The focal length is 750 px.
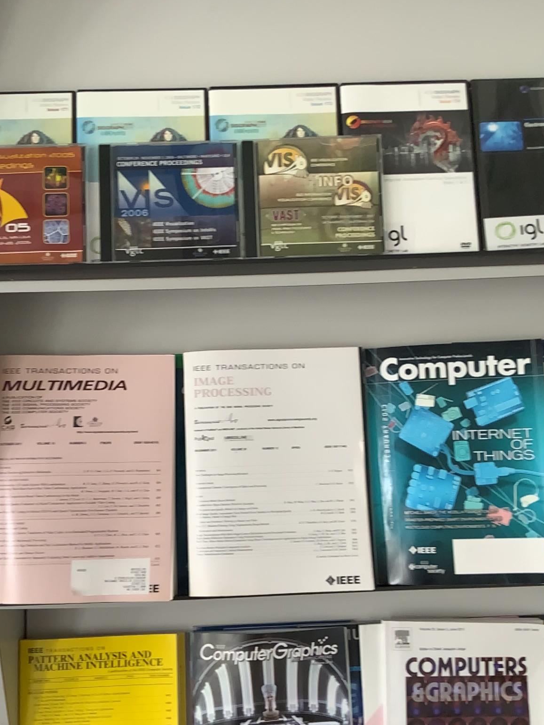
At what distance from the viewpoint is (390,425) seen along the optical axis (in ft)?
2.88

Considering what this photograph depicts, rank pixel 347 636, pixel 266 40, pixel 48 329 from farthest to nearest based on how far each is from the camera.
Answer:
1. pixel 347 636
2. pixel 48 329
3. pixel 266 40

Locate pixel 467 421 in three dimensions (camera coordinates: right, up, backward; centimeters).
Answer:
(23, -7, -87)

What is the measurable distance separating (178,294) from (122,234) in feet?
0.55

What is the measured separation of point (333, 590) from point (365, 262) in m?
0.37

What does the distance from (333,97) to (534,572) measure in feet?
1.84

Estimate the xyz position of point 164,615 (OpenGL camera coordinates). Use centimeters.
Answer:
(-14, -34, -100)

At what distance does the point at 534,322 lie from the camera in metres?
0.93

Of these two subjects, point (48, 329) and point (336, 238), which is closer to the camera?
point (336, 238)

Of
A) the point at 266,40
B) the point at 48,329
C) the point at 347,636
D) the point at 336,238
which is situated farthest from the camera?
the point at 347,636

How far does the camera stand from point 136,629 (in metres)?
0.99

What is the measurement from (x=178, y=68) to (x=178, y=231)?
0.62ft

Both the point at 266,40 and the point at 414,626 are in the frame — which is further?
the point at 414,626

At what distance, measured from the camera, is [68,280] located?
766mm

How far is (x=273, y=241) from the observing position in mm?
755

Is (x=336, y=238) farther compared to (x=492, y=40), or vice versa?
(x=492, y=40)

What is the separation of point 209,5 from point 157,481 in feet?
1.73

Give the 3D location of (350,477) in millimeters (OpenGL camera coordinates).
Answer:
(90, -131, -855)

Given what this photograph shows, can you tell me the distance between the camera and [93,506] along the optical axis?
2.75 feet

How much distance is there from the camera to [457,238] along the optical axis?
77 cm

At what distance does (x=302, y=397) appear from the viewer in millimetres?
869

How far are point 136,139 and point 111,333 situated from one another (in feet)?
0.78

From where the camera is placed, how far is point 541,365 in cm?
89
